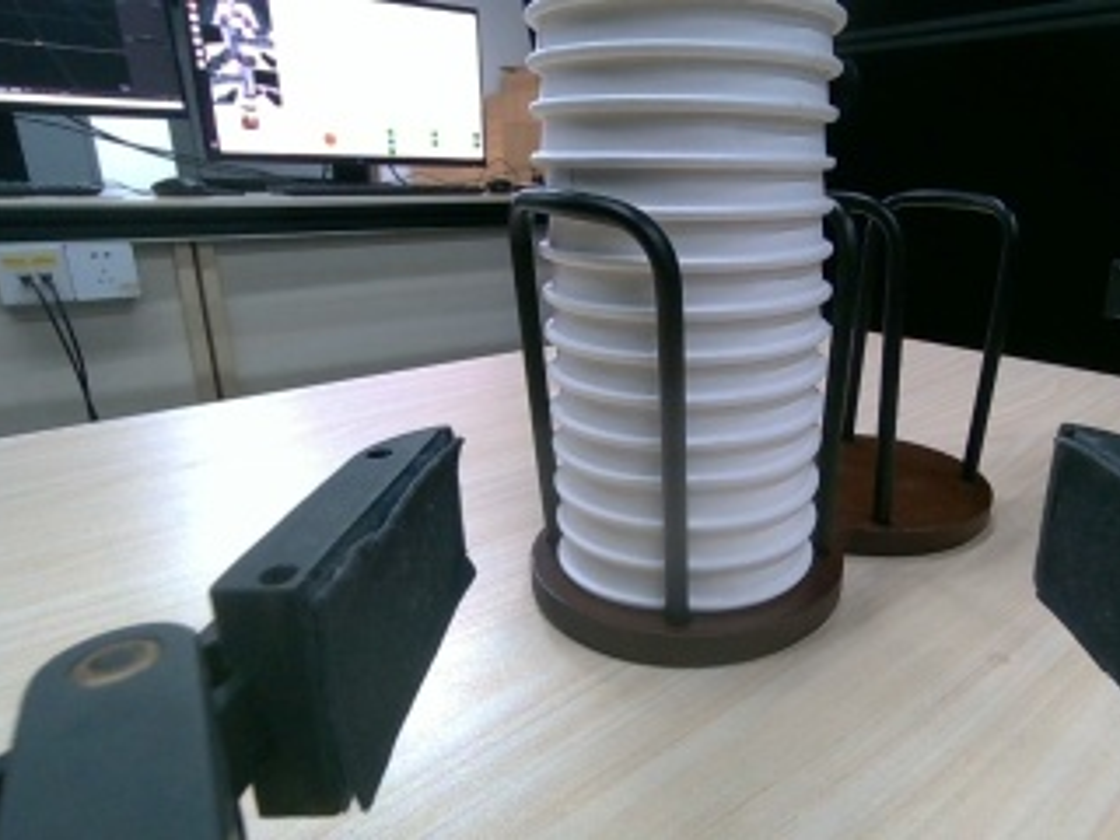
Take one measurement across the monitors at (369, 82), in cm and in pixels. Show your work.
True size ≈ 57.4 cm
Opposite edges: (208, 82), (477, 82)
Size in pixels = 477 − 208 = 269 px
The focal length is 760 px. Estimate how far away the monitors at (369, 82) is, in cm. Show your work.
Depth = focal length × true size / size in pixels = 760 × 57.4 / 269 = 162.2 cm
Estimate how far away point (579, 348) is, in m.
0.21
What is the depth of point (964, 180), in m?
0.84
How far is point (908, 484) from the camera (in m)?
0.33
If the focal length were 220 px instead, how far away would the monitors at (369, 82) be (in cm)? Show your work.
Depth = focal length × true size / size in pixels = 220 × 57.4 / 269 = 46.9 cm
